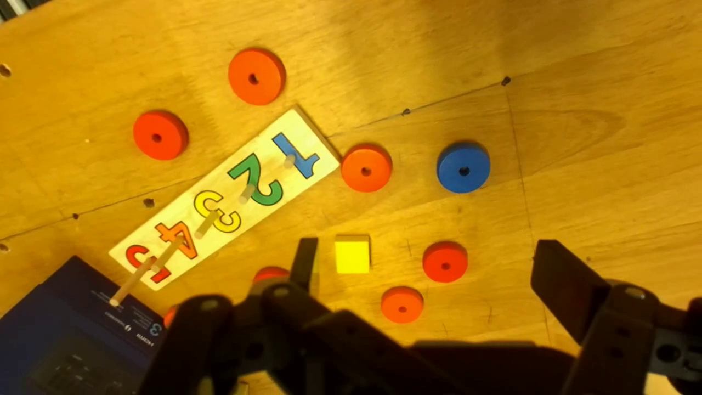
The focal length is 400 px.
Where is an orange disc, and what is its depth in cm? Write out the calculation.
Position in the image: (402, 305)
Opposite edges: (380, 305), (423, 305)
Apparent span = 423 - 380 = 43 px
Actual span ≈ 3.8 cm
Distance from the camera = focal length × actual span / apparent span = 400 × 3.8 / 43 = 35.3 cm
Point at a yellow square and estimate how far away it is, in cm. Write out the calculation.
Position in the image: (352, 255)
Opposite edges: (335, 254), (370, 254)
Apparent span = 370 - 335 = 35 px
Actual span ≈ 2.9 cm
Distance from the camera = focal length × actual span / apparent span = 400 × 2.9 / 35 = 33.1 cm
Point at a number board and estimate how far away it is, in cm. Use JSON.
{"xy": [224, 198], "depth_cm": 31.3}
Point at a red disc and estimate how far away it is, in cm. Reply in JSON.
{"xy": [445, 261], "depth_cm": 33.1}
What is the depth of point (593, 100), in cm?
26.9
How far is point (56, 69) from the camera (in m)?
0.286
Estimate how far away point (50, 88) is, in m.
0.294
